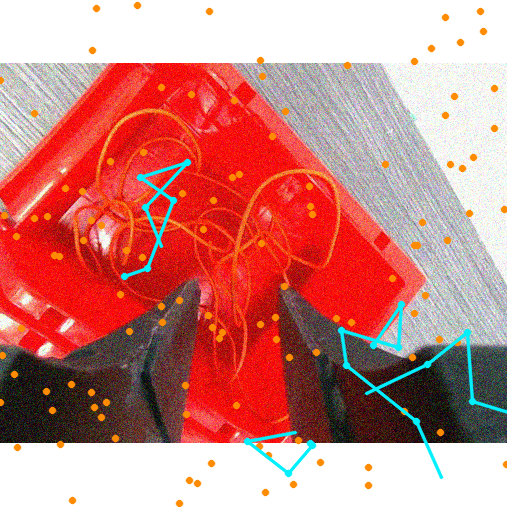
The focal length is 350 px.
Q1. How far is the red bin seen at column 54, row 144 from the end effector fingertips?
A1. 0.103 meters

